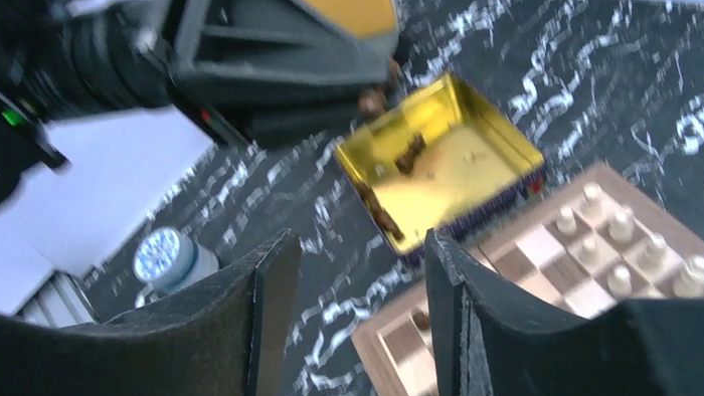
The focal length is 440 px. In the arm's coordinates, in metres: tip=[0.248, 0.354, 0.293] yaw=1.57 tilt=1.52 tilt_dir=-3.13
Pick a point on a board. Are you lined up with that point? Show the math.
Board: at (613, 256)
Going straight down, the gripper lands at: (492, 395)
Error right in the picture ~ 0.119 m
Error up in the picture ~ 0.089 m
Picture right, in the arm's axes = (cos(yaw), sin(yaw)) = (cos(1.57), sin(1.57)) = (0.001, 1.000)
Picture up, in the arm's axes = (-sin(yaw), cos(yaw)) = (-1.000, 0.001)
Move = error right * picture right + error up * picture up = 0.119 * (0.001, 1.000) + 0.089 * (-1.000, 0.001) = (-0.089, 0.119) m
Target = tip + move = (0.248, 0.354) + (-0.089, 0.119) = (0.159, 0.473) m
Distance to move = sqrt((-0.089)**2 + 0.119**2) = 0.149 m
Lined up (within 0.02 m)? 0.149 >= 0.02, so no
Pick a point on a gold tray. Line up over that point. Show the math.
Gold tray: at (477, 158)
Going straight down, the gripper lands at: (492, 395)
Error right in the picture ~ 0.025 m (measured in the arm's xy plane; from this camera angle, the point appears left of the landing spot)
Error up in the picture ~ 0.238 m
Picture right, in the arm's axes = (cos(yaw), sin(yaw)) = (cos(1.57), sin(1.57)) = (0.001, 1.000)
Picture up, in the arm's axes = (-sin(yaw), cos(yaw)) = (-1.000, 0.001)
Move = error right * picture right + error up * picture up = 0.025 * (0.001, 1.000) + 0.238 * (-1.000, 0.001) = (-0.238, 0.025) m
Target = tip + move = (0.248, 0.354) + (-0.238, 0.025) = (0.010, 0.379) m
Distance to move = sqrt((-0.238)**2 + 0.025**2) = 0.239 m
Already lined up (within 0.02 m)? 0.239 >= 0.02, so no
